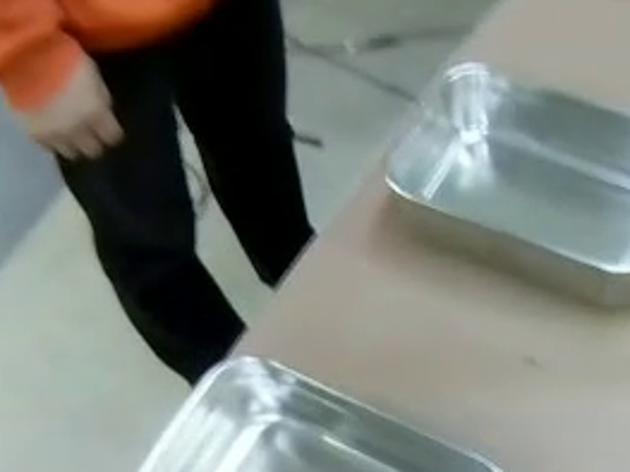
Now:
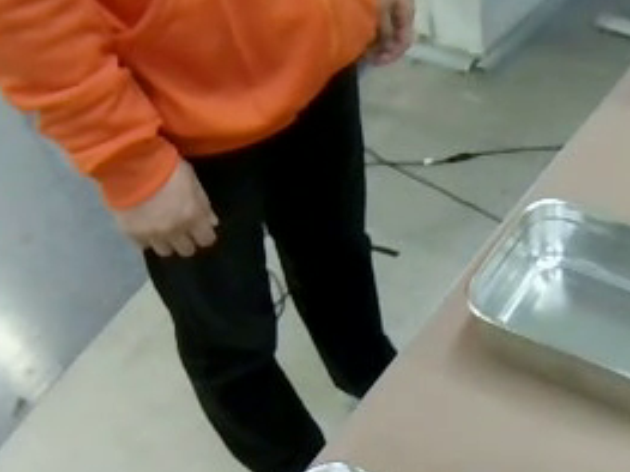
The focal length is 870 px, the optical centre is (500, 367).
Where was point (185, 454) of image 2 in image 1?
[113, 358]
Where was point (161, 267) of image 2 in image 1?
[72, 170]
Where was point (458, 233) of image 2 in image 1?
[384, 120]
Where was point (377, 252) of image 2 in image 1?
[299, 142]
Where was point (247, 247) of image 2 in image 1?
[161, 144]
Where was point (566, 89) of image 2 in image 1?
out of view
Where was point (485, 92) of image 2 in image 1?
out of view
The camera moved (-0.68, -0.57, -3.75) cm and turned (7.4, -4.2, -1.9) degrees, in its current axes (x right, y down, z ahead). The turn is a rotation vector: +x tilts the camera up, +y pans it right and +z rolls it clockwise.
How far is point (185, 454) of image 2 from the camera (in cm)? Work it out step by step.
Match in image 1: (113, 358)
Lens distortion: too large to triangulate
Depth by eye ≈ 163.6 cm
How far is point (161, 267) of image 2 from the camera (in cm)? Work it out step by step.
Match in image 1: (72, 170)
Lens distortion: too large to triangulate
Depth by eye ≈ 99.9 cm
